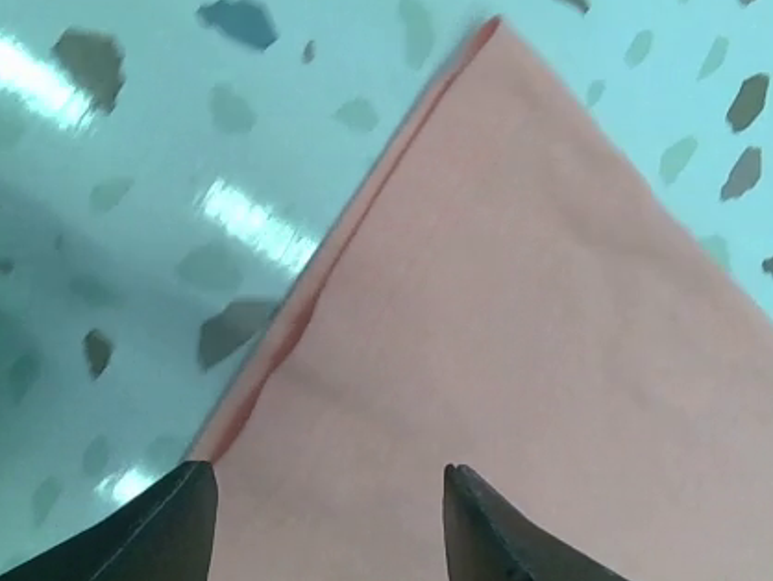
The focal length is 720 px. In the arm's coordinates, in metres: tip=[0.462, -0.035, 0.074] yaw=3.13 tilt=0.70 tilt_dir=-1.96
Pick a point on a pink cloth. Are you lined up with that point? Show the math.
Pink cloth: pixel (516, 321)
Where the gripper would land if lowered vertically: (271, 403)
Gap right in the image ≈ 0.078 m
Gap up in the image ≈ 0.021 m
Image right, in the arm's axes = (cos(yaw), sin(yaw)) = (cos(3.13), sin(3.13)) = (-1.000, 0.012)
Image up, in the arm's axes = (-sin(yaw), cos(yaw)) = (-0.012, -1.000)
Move = gap right · image right + gap up · image up = 0.078 · (-1.000, 0.012) + 0.021 · (-0.012, -1.000) = (-0.078, -0.020) m
Target = tip + move = (0.462, -0.035) + (-0.078, -0.020) = (0.384, -0.055) m
Distance to move = √((-0.078)² + (-0.020)²) = 0.081 m
Lined up (within 0.02 m)? 0.081 ≥ 0.02, so no
